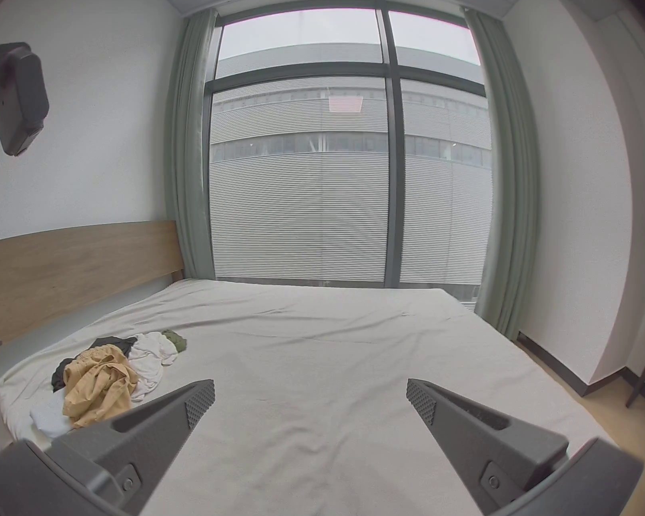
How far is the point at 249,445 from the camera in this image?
303mm

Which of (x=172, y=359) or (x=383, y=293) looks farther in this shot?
(x=383, y=293)

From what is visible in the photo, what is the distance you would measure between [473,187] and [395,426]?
156.3 cm

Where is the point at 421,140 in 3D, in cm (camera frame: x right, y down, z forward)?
(68.8, -81.9, 127.0)

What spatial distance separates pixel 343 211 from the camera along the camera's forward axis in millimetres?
1475

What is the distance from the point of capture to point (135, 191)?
1.051 meters

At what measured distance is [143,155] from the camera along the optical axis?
3.553 ft

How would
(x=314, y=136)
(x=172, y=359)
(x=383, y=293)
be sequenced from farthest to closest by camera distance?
(x=314, y=136)
(x=383, y=293)
(x=172, y=359)

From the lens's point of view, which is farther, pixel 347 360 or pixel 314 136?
pixel 314 136

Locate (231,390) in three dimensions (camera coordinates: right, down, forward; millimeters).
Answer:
(-241, 348, 452)

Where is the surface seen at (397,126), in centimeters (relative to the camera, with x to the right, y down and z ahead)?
(50.4, -88.2, 123.4)

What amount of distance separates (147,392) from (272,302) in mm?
748

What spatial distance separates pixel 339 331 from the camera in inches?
30.90

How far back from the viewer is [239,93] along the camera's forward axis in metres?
1.360

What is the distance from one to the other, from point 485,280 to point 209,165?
2.253 meters

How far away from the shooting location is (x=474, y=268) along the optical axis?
134.4cm

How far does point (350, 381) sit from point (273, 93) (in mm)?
1880

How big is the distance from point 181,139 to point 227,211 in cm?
66.5

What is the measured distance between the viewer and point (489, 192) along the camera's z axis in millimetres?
1255

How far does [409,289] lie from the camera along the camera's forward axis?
1351mm

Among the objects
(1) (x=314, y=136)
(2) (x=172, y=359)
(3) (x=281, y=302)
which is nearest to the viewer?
(2) (x=172, y=359)

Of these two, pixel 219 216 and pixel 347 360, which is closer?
pixel 347 360

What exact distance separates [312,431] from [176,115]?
2020 millimetres
